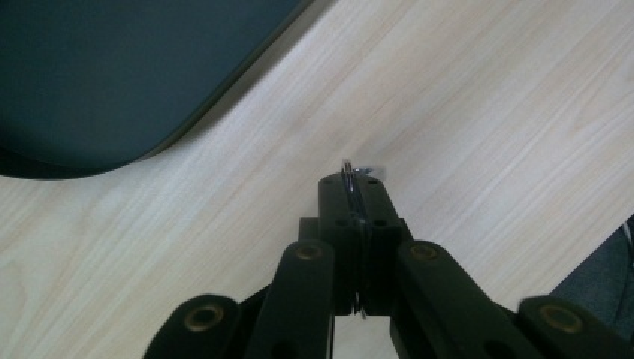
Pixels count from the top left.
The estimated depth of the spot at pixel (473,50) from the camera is 17.7 cm.
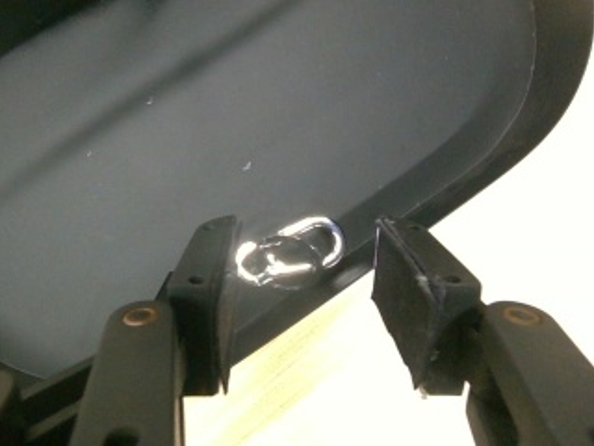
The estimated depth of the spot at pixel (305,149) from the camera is 17.6 cm.
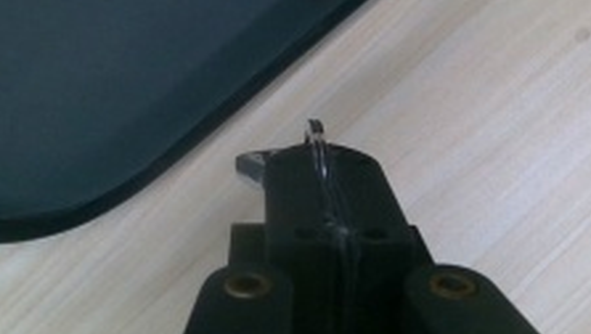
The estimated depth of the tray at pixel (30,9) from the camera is 20.0 cm.
